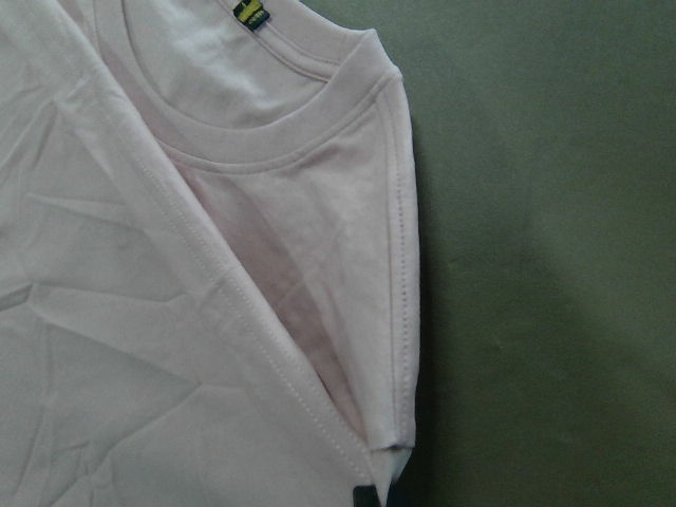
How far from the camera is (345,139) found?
20.9 centimetres

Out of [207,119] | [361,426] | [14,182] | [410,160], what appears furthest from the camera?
[14,182]

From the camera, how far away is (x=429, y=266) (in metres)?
0.20

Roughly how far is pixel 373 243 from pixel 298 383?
6.1cm

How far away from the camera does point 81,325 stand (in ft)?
0.78

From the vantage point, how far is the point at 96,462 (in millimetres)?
222

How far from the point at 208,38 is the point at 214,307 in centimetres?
12.8

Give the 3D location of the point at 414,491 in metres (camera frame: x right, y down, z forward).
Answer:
(0.029, 0.094, 0.191)

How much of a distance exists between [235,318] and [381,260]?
0.212 feet

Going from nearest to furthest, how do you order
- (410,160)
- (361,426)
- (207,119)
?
(361,426) < (410,160) < (207,119)

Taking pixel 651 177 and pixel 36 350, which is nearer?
pixel 651 177

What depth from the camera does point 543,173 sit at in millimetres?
191

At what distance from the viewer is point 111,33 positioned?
0.25m

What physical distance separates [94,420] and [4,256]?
0.10 meters

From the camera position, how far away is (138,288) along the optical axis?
0.756ft

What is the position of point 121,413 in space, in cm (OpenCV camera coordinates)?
(-9.9, 7.4, 22.3)

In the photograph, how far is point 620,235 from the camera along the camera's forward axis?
0.601 feet

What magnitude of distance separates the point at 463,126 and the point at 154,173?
0.14 m

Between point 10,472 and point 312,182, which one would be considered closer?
point 312,182

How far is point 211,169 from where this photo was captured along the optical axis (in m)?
0.23

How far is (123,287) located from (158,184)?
5.4cm

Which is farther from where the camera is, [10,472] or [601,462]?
[10,472]

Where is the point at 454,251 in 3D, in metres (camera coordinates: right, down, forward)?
(0.046, 0.000, 0.196)
